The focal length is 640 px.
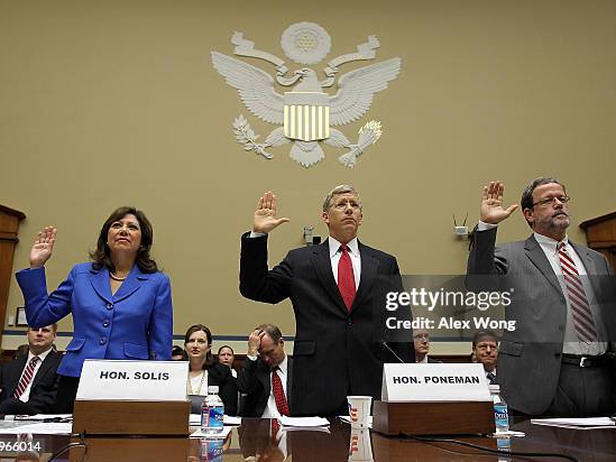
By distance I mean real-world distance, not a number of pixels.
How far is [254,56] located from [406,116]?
6.31 feet

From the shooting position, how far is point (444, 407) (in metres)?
1.47

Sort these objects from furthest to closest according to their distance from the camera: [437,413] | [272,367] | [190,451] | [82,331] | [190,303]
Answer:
[190,303], [272,367], [82,331], [437,413], [190,451]

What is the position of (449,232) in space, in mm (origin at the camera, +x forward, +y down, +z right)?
(7145, 19, 1592)

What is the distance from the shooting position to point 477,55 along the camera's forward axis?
760 cm

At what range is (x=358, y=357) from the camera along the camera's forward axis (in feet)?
7.36

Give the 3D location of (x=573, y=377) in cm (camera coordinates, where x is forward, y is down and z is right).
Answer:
(205, 47, 86)

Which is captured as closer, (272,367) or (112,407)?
(112,407)

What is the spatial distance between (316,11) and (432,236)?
9.95 feet

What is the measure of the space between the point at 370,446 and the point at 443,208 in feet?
20.1

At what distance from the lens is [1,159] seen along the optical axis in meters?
7.01

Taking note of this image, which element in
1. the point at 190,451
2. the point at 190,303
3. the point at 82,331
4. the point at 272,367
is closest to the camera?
the point at 190,451

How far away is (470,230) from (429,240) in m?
0.48

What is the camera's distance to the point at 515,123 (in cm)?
741

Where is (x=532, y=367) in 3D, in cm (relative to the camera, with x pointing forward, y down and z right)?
(209, 45, 74)

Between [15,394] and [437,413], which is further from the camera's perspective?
[15,394]

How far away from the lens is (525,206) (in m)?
2.49

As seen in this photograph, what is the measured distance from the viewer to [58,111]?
7.17m

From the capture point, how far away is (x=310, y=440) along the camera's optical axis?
1.38 m

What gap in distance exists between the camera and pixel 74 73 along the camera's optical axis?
727cm

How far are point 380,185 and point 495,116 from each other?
160cm

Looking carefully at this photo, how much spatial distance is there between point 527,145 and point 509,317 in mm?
5881

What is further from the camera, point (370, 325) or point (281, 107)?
point (281, 107)
